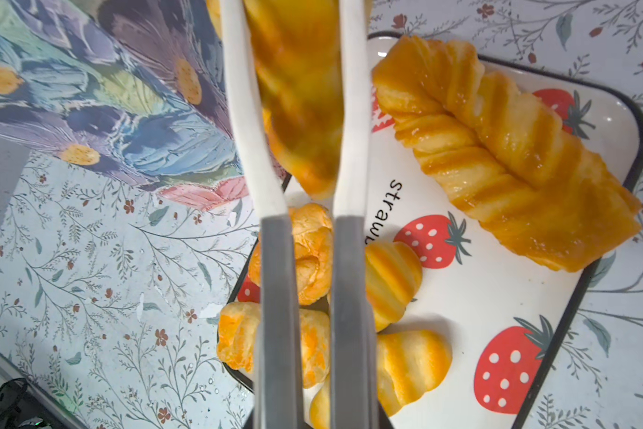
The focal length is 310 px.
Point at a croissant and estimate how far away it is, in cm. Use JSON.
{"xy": [514, 169], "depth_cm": 24.4}
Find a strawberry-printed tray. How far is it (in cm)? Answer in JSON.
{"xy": [501, 306], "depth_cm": 26.0}
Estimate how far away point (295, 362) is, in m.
0.06
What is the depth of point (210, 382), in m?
0.34
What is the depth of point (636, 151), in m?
0.24
